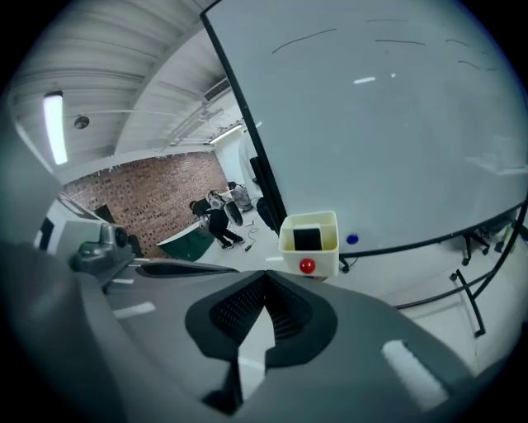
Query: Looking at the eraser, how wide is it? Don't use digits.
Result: five centimetres
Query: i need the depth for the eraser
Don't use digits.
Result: twenty-three centimetres
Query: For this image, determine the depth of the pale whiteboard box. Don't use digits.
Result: twenty-one centimetres
